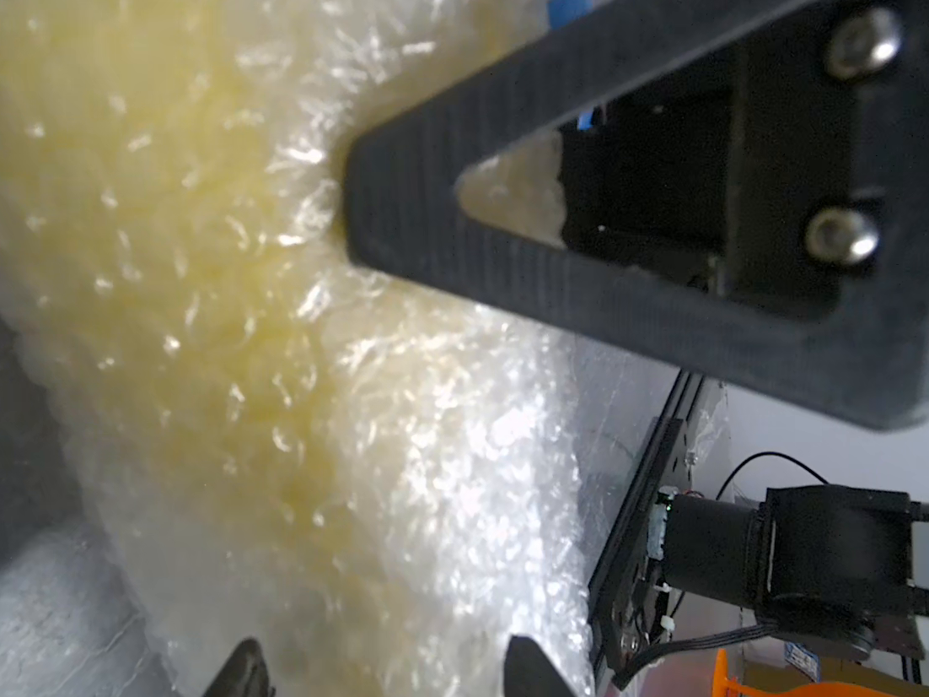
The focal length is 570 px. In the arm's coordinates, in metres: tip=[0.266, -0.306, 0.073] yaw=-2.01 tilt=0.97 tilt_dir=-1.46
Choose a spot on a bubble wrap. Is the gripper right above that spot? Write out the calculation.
Bubble wrap: pixel (134, 13)
Where the gripper would land: (385, 652)
Error right in the image: about -0.042 m
Error up in the image: about 0.084 m
Image right, in the arm's axes = (cos(yaw), sin(yaw)) = (cos(-2.01), sin(-2.01)) = (-0.425, -0.905)
Image up, in the arm's axes = (-sin(yaw), cos(yaw)) = (0.905, -0.425)
Move = error right * image right + error up * image up = -0.042 * (-0.425, -0.905) + 0.084 * (0.905, -0.425) = (0.094, 0.002) m
Goal = tip + move = (0.266, -0.306) + (0.094, 0.002) = (0.360, -0.304) m
Distance to move = sqrt(0.094^2 + 0.002^2) = 0.094 m
Lined up (within 0.02 m)? 0.094 >= 0.02, so no
